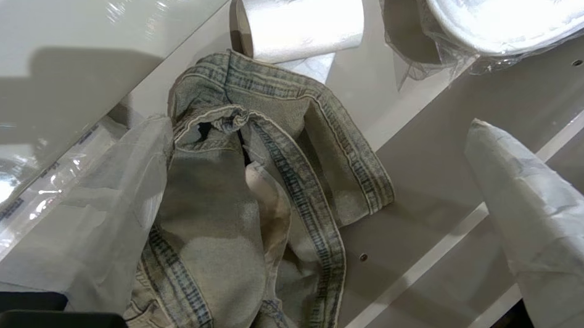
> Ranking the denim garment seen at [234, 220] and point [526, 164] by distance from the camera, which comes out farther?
The denim garment seen at [234, 220], it's more distant.
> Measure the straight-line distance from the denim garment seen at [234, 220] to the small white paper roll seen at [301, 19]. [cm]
I'd say 17.2 centimetres.
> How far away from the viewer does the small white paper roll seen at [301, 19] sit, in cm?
It's roughly 32.8 centimetres from the lens.
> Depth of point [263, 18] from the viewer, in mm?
Close to 322 millimetres.
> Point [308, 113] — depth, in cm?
Approximately 34.8 centimetres.
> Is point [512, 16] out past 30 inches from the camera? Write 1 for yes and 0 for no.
0
